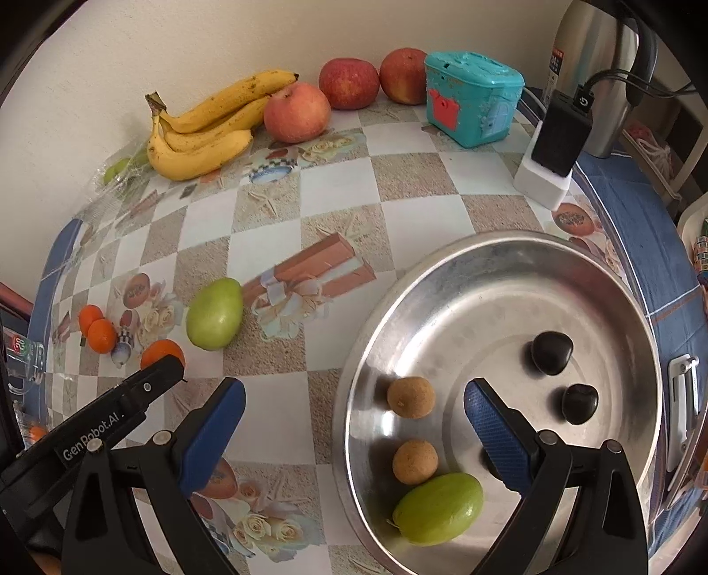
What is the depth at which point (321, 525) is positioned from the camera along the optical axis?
128 millimetres

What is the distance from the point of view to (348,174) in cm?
21.9

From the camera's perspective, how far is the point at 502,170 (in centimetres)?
20.3

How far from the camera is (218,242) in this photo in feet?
0.71

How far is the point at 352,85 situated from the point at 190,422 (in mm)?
325

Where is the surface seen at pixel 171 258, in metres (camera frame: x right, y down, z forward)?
(-0.178, -0.045, 0.222)

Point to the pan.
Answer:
[637,310]

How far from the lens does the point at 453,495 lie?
0.10 m

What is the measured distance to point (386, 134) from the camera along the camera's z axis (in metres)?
0.24

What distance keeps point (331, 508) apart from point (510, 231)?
0.20 m

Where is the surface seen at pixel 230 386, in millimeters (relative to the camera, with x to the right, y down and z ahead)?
(-49, 33, 97)

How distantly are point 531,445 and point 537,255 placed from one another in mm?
129

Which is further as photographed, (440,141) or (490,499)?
(440,141)

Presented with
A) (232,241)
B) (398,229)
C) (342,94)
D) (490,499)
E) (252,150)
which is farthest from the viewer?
(252,150)

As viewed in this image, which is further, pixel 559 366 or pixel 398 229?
pixel 398 229

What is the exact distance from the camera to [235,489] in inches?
5.62

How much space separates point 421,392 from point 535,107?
1.268 ft

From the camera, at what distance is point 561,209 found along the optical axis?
0.18m
